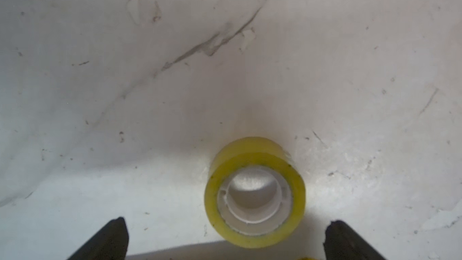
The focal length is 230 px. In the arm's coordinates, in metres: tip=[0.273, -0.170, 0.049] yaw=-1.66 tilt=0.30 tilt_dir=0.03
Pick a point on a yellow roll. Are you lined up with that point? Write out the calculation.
Yellow roll: pixel (253, 224)
Where the gripper would land: (231, 189)
Gap right in the image ≈ 0.012 m
Gap up in the image ≈ -0.012 m
Image right, in the arm's axes = (cos(yaw), sin(yaw)) = (cos(-1.66), sin(-1.66)) = (-0.089, -0.996)
Image up, in the arm's axes = (-sin(yaw), cos(yaw)) = (0.996, -0.089)
Move = gap right × image right + gap up × image up = 0.012 × (-0.089, -0.996) + (-0.012) × (0.996, -0.089) = (-0.013, -0.011) m
Goal = tip + move = (0.273, -0.170) + (-0.013, -0.011) = (0.260, -0.181) m
Length of the move = √((-0.013)² + (-0.011)²) = 0.017 m
Lined up (within 0.02 m)? 0.017 < 0.02, so yes
